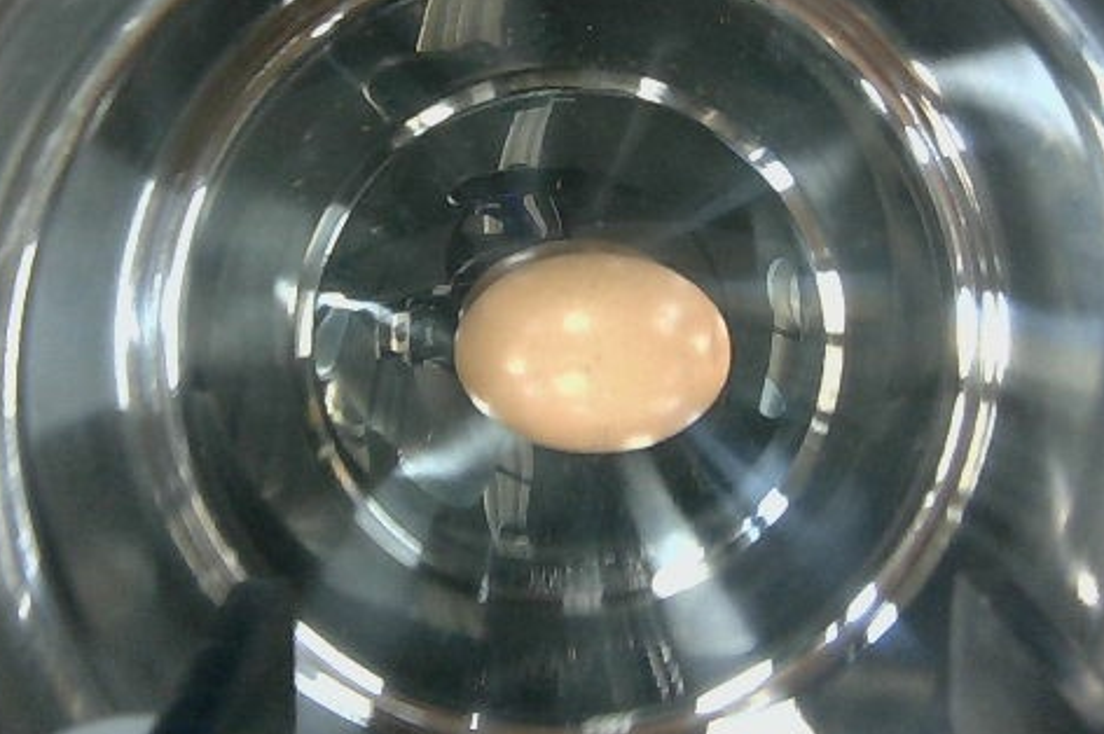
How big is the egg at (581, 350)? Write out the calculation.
Real size ~ 6.0 cm
Edge pixels: (454, 350), (728, 350)
Size in pixels = 728 - 454 = 274 px
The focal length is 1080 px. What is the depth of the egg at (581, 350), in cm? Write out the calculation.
Distance from the camera = focal length * real size / size in pixels = 1080 * 6.0 / 274 = 23.6 cm
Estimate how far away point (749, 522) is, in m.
0.262
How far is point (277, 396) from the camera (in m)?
0.251
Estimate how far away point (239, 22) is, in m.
0.196
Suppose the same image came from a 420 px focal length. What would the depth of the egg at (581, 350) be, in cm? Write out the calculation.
Distance from the camera = focal length * real size / size in pixels = 420 * 6.0 / 274 = 9.2 cm
